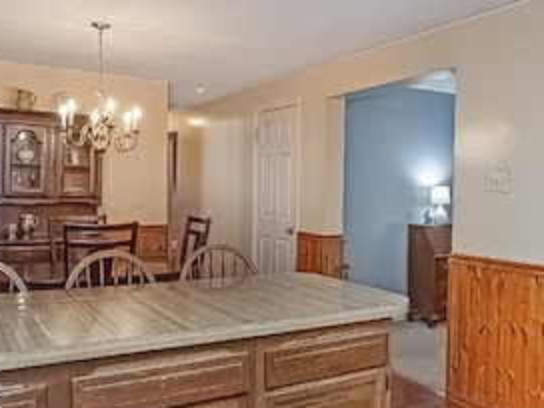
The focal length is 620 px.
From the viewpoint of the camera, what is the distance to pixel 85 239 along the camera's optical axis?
12.0 ft

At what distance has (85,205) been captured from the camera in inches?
217

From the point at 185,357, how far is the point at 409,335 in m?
4.15

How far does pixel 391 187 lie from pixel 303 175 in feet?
4.78

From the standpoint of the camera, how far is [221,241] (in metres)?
7.06

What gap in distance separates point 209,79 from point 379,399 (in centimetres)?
432

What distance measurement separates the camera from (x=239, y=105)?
6.68 meters

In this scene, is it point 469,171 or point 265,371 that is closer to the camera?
point 265,371

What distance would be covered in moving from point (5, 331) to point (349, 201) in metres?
4.88

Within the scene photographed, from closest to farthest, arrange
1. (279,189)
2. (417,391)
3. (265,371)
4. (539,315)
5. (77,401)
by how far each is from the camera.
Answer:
(77,401), (265,371), (539,315), (417,391), (279,189)

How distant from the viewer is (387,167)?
6528 millimetres

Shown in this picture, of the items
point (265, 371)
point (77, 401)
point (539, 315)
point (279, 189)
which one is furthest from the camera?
point (279, 189)

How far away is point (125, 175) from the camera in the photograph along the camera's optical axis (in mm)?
5956

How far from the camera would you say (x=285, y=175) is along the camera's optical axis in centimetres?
576

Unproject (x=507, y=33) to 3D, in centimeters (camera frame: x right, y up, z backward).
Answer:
(134, 97, -351)

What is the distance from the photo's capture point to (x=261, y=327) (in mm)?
1878

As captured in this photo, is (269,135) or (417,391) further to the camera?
(269,135)

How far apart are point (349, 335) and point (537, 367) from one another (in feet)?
5.77

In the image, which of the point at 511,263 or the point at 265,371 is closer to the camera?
the point at 265,371

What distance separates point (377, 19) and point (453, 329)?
1975mm

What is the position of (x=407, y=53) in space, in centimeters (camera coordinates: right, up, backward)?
(93, 104, -428)

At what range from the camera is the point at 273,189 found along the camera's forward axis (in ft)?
19.5

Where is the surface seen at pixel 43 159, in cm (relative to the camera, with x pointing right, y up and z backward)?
(-190, 37, -525)
